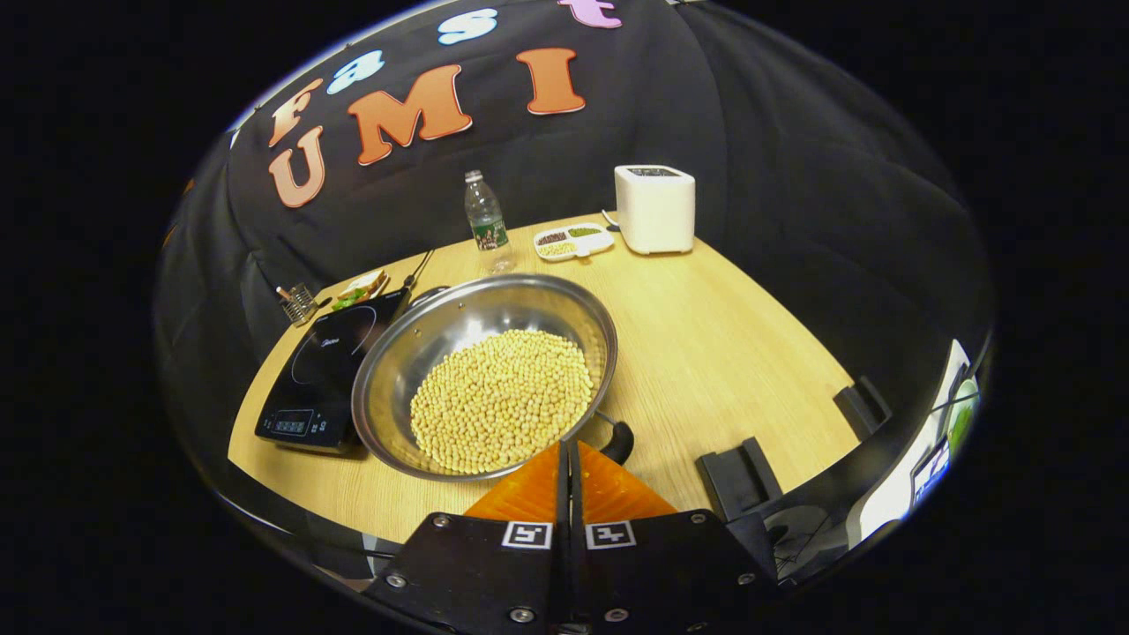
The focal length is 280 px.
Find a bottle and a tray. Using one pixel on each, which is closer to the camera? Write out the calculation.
Bottle: at (484, 219), depth ≈ 43.9 cm
Tray: at (572, 240), depth ≈ 54.8 cm
Comparison: 43.9 < 54.8
Answer: bottle
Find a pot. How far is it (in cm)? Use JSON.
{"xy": [483, 375], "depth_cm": 28.2}
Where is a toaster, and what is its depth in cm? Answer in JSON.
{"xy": [654, 208], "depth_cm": 40.9}
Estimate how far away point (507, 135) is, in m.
0.599
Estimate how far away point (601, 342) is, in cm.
24.6
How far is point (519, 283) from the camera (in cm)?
32.0
